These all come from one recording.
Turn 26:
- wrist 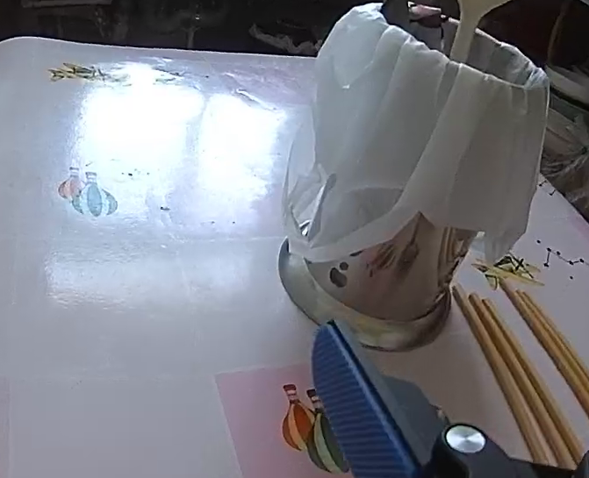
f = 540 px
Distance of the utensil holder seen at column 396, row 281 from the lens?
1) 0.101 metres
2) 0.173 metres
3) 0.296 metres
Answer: 3) 0.296 metres
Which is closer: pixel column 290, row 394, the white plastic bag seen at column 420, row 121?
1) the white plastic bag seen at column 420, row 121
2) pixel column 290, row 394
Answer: 1) the white plastic bag seen at column 420, row 121
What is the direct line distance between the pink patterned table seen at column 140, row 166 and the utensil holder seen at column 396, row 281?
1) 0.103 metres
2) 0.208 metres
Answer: 2) 0.208 metres
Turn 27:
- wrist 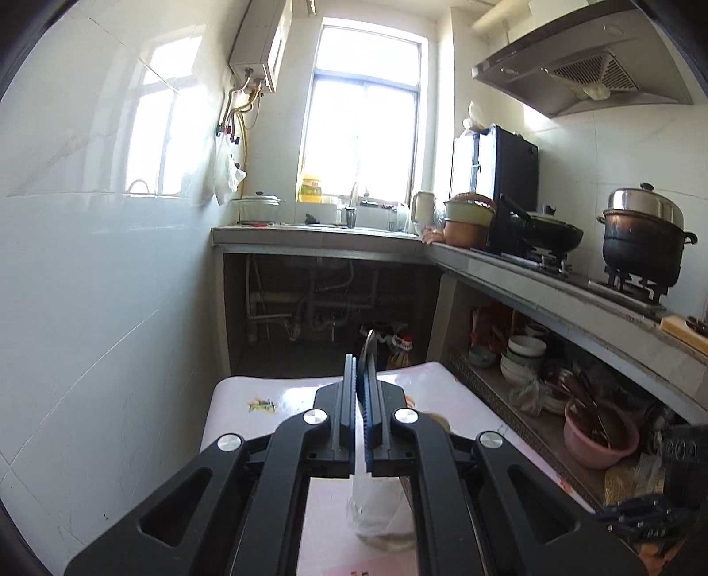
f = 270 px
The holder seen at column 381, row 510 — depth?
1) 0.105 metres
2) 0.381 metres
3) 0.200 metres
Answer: 3) 0.200 metres
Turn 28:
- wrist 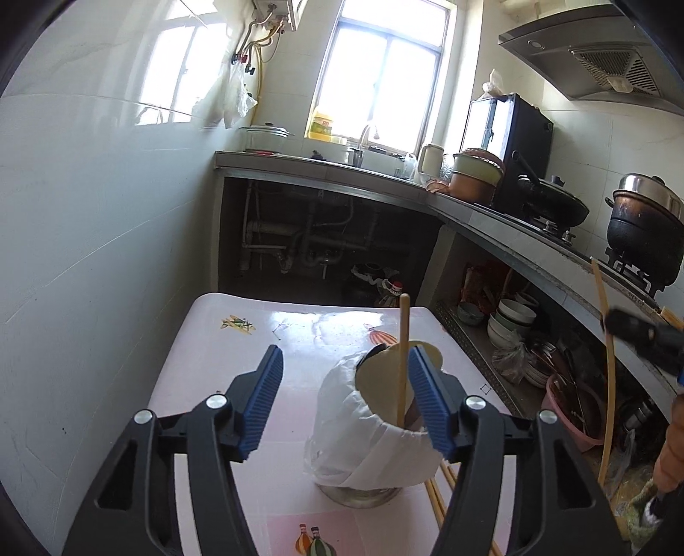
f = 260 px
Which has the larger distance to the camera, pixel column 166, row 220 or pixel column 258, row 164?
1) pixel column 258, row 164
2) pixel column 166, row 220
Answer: 1) pixel column 258, row 164
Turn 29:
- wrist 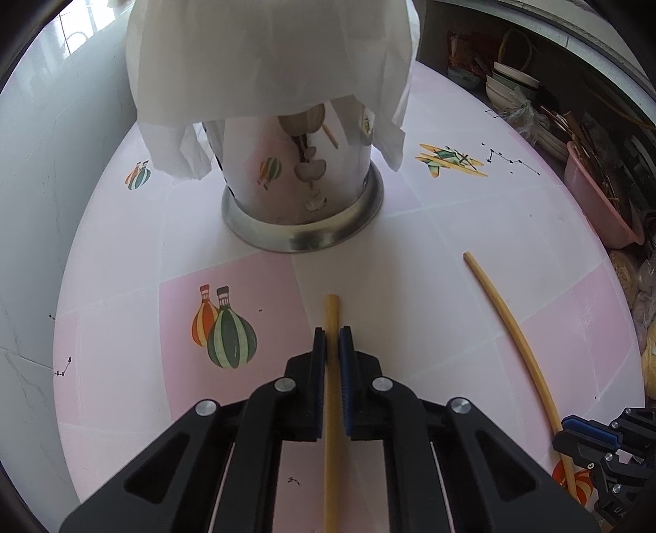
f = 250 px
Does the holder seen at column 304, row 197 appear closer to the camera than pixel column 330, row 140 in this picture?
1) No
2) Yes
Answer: 1) No
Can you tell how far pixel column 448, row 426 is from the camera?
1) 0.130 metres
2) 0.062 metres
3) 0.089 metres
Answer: 2) 0.062 metres
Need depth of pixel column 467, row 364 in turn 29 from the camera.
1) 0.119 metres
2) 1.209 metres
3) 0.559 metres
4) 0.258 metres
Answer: 1) 0.119 metres
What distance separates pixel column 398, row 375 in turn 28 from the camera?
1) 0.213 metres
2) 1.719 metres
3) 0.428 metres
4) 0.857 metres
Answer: 1) 0.213 metres
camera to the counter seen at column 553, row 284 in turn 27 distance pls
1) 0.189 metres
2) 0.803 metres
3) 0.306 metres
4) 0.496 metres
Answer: 4) 0.496 metres
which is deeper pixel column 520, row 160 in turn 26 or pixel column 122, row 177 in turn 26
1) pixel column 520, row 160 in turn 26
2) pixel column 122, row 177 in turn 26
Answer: 2) pixel column 122, row 177 in turn 26
